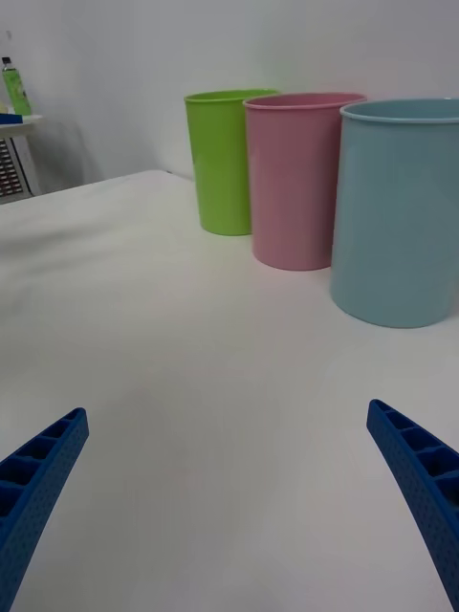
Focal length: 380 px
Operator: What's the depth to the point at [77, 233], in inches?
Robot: The camera is 29.2 inches from the point at [77, 233].
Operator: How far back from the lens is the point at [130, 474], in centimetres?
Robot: It's about 30.2 centimetres away.
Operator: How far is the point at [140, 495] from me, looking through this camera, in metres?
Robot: 0.286 metres or so.
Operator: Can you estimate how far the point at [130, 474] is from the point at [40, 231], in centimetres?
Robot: Close to 62.4 centimetres.
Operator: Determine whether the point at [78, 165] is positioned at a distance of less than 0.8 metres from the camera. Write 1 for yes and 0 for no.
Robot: 0
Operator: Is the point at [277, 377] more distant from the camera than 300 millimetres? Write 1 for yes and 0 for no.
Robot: 1
